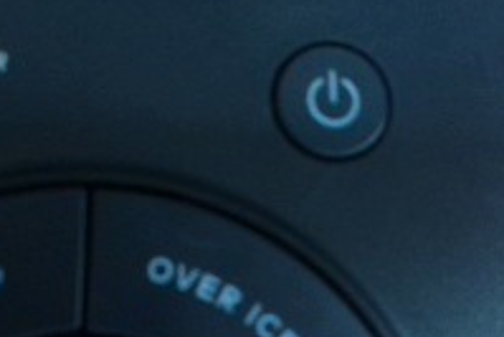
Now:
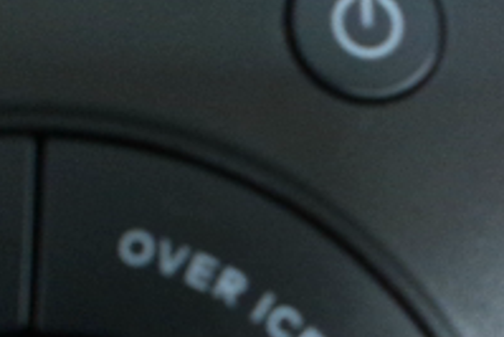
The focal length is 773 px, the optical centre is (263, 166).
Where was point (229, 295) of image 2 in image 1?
[228, 305]
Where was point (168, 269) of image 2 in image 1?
[183, 286]
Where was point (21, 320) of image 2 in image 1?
[76, 324]
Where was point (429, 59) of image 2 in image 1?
[379, 127]
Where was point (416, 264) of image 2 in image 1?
[368, 283]
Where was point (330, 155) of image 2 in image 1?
[304, 200]
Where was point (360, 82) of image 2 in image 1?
[327, 145]
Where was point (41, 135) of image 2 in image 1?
[91, 187]
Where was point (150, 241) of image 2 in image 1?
[170, 265]
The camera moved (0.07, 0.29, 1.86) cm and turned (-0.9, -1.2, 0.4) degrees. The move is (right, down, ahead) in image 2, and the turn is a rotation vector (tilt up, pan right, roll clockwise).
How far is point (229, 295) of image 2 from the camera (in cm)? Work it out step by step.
Same point in image 1: (228, 305)
Lens distortion: small
Without the rotation = (228, 305) rotated by (0.9, 1.2, -0.4) degrees = (245, 293)
Shift in x = 245 - 229 = 16 px
Pixels from centre = 245 - 263 = -18 px
Depth = (focal length * move right - pixels from centre * move ahead) / shift = (773 * 0.07 - (-18) * 1.86) / 16 = (54.11 - (-33.48)) / 16 = 87.59 / 16 = 5.5 cm
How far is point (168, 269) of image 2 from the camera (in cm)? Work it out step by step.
Same point in image 1: (183, 286)
Lens distortion: small
Without the rotation = (183, 286) rotated by (0.9, 1.2, -0.4) degrees = (200, 274)
Shift in x = 200 - 168 = 32 px
Pixels from centre = 200 - 263 = -63 px
Depth = (focal length * move right - pixels from centre * move ahead) / shift = (773 * 0.07 - (-63) * 1.86) / 32 = (54.11 - (-117.18)) / 32 = 171.29 / 32 = 5.4 cm
